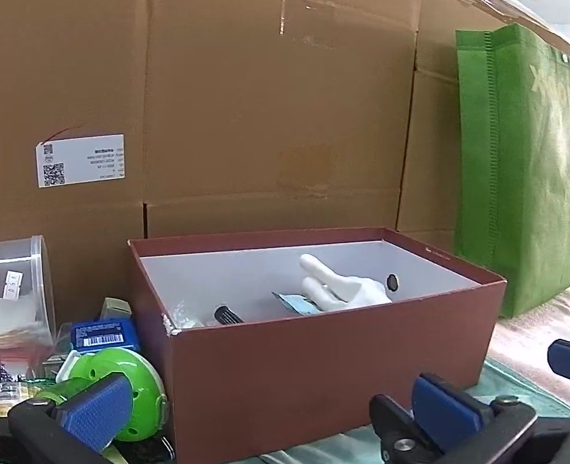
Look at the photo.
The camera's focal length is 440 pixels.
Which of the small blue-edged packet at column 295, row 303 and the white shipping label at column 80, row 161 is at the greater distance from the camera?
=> The small blue-edged packet, by depth.
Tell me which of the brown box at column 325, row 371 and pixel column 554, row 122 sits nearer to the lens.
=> The brown box at column 325, row 371 is closer.
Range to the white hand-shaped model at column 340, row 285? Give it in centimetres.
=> It's 39.9 cm away.
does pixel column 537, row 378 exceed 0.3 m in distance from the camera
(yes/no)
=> Yes.
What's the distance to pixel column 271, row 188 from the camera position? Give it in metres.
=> Estimated at 0.472 m.
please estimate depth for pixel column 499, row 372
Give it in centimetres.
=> The camera is 38.6 cm from pixel column 499, row 372.
